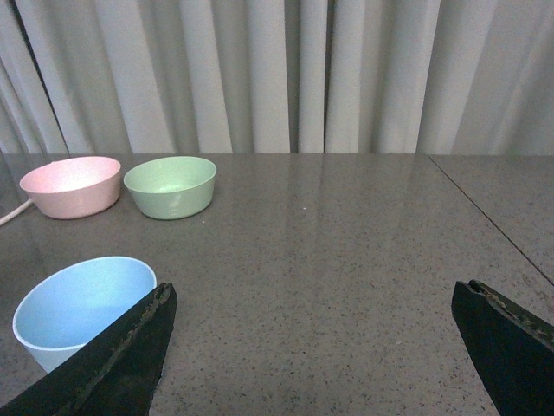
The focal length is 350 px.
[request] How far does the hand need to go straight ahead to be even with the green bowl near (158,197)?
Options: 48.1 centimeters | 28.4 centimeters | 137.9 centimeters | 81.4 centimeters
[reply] 28.4 centimeters
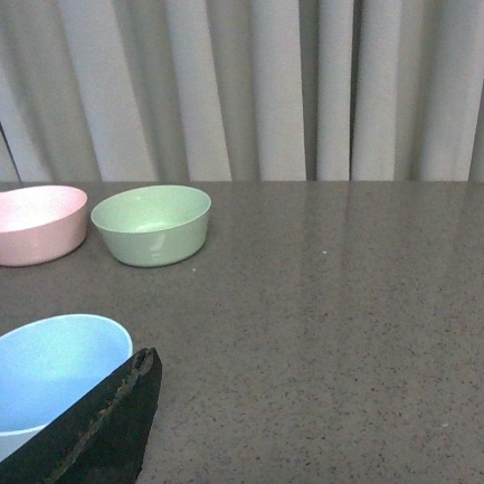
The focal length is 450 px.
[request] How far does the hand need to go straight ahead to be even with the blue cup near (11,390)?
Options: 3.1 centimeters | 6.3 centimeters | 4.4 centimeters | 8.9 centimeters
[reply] 8.9 centimeters
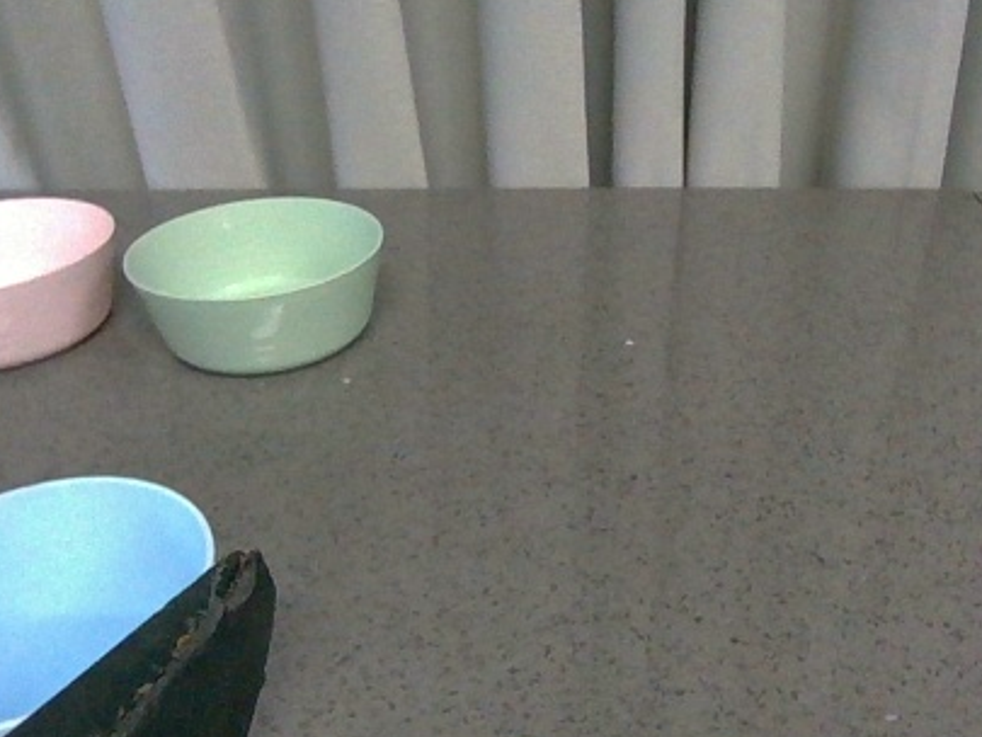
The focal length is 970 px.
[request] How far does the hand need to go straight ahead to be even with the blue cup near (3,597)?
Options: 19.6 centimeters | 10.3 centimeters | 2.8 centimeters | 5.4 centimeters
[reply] 10.3 centimeters
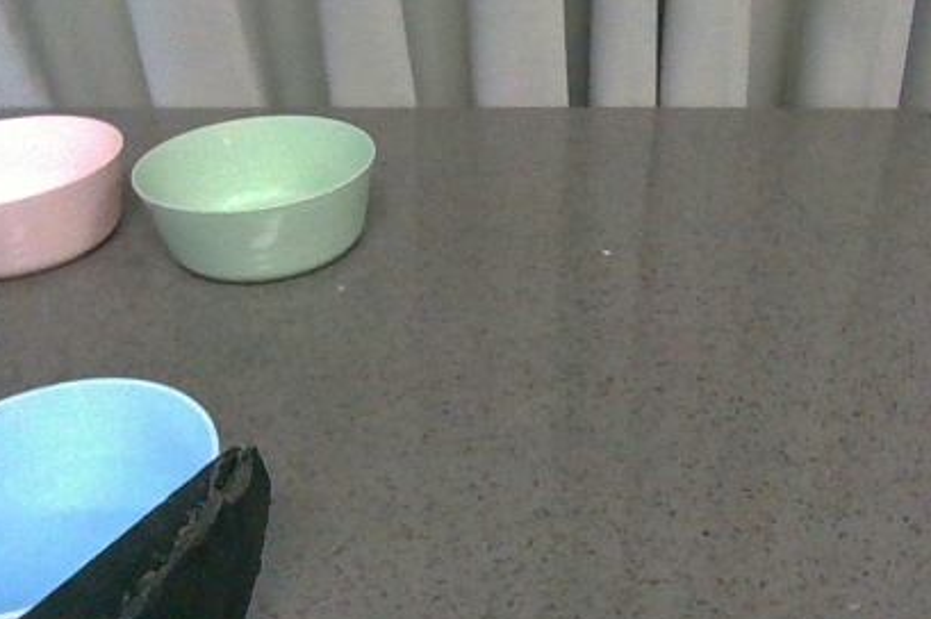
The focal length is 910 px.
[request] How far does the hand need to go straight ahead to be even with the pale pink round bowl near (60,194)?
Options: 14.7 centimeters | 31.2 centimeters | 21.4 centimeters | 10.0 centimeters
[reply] 31.2 centimeters
